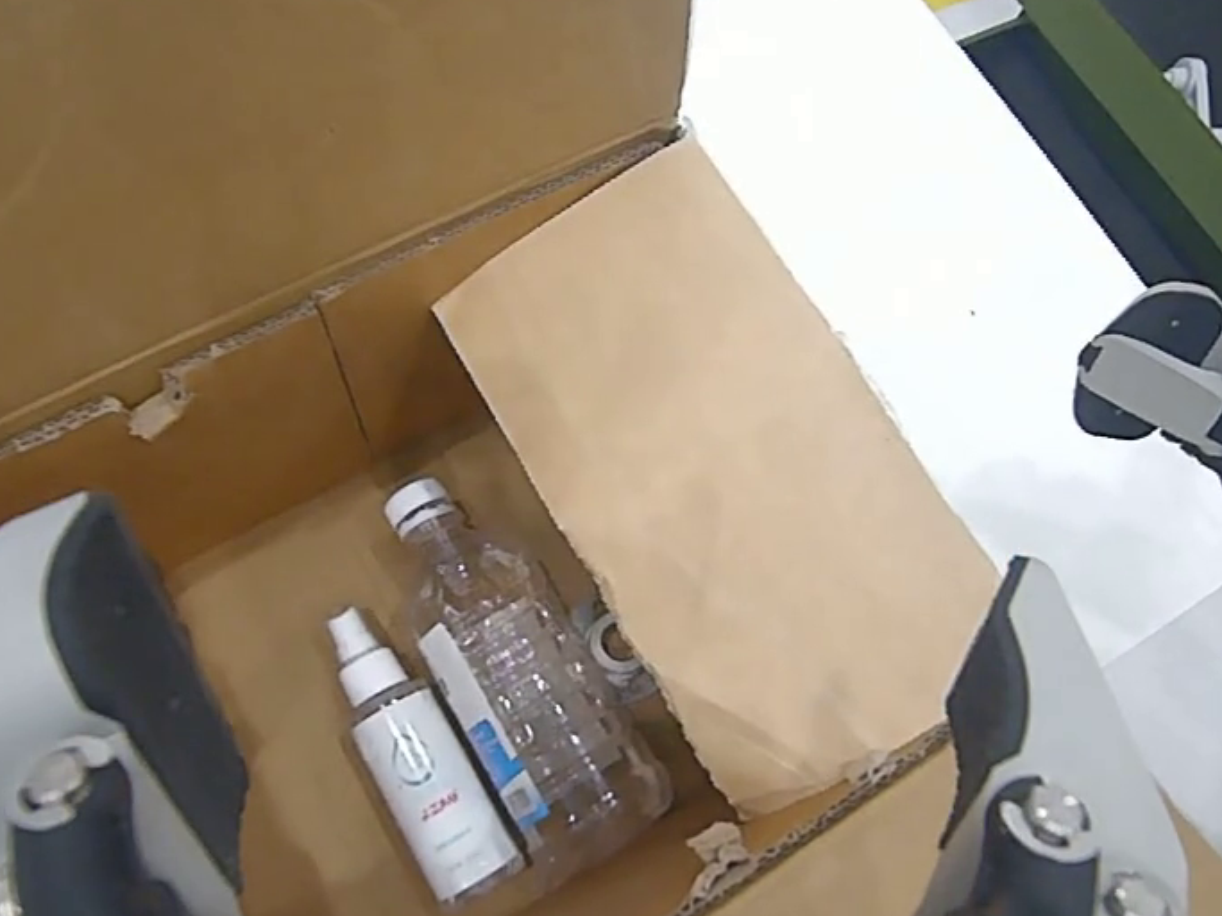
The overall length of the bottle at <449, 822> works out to 5.2 in.
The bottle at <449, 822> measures 1.5 in across.
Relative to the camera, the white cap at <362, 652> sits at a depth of 14.8 in.
